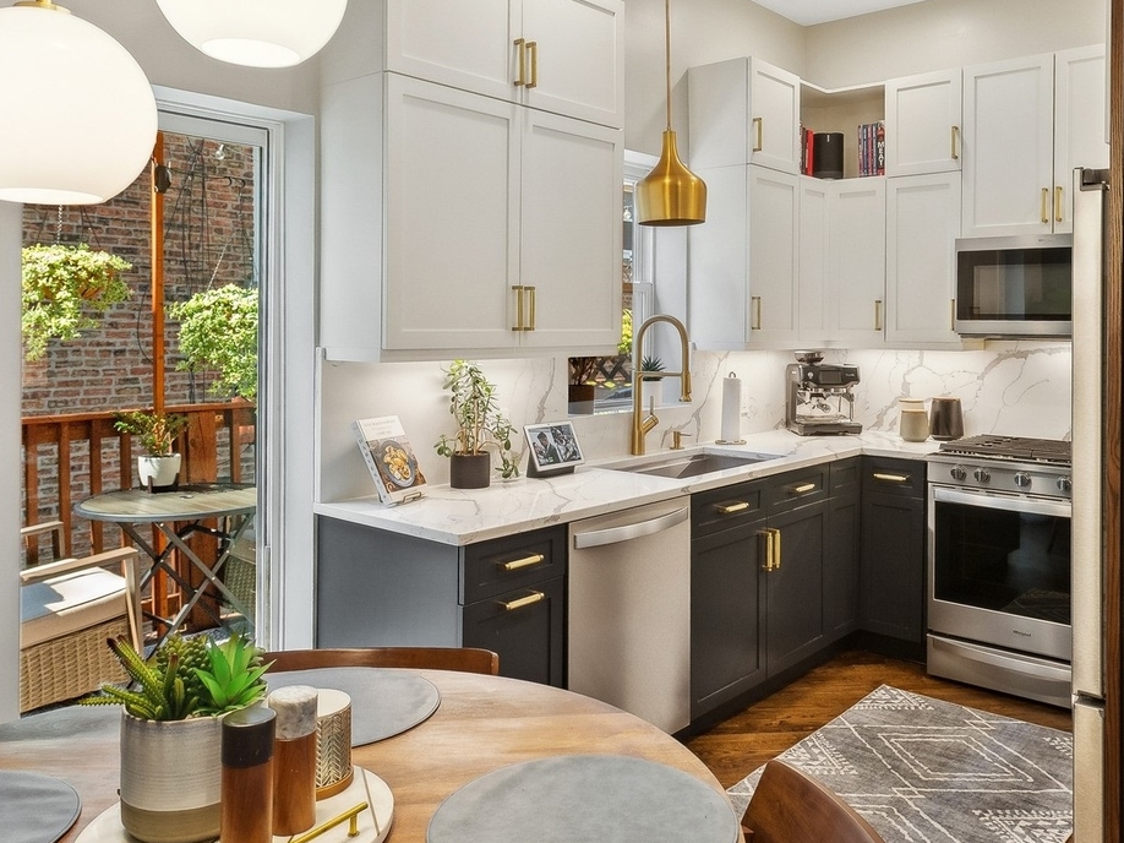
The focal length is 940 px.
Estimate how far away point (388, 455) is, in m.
2.80
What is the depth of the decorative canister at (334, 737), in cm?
135.8
